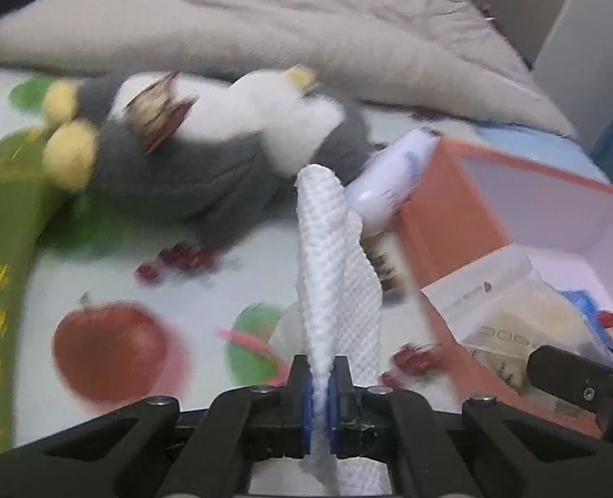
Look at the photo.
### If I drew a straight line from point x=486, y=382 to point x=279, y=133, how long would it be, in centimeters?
27.4 centimeters

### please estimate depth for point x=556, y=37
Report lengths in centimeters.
170.2 centimeters

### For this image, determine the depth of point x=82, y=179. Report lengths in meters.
0.320 meters

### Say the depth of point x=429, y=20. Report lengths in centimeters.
112.0 centimeters

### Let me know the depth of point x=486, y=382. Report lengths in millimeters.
325 millimeters

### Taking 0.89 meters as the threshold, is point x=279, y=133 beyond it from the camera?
No

